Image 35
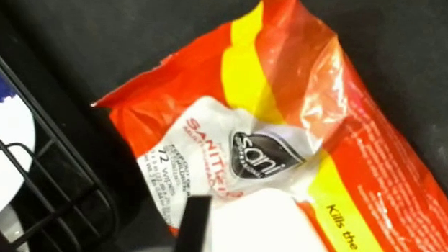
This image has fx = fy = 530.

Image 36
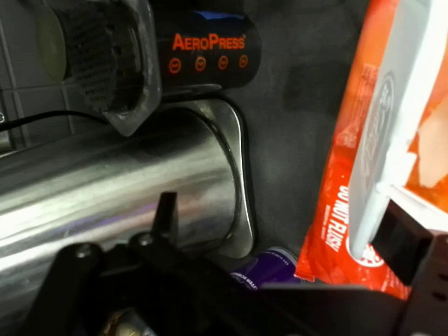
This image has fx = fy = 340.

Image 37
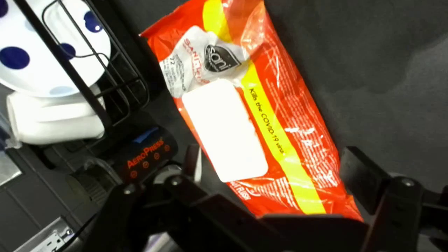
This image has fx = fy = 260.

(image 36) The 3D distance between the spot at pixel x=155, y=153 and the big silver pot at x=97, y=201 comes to 6.2 centimetres.
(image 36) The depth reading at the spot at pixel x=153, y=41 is 19.6 centimetres.
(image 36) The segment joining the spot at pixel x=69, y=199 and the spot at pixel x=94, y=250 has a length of 15.8 centimetres.
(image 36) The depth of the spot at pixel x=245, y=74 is 28.6 centimetres.
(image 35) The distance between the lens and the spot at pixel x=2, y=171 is 33.2 centimetres.
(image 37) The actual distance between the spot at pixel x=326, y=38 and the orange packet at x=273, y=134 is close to 10.0 centimetres.
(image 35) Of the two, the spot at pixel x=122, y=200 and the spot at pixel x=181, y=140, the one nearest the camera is the spot at pixel x=181, y=140.
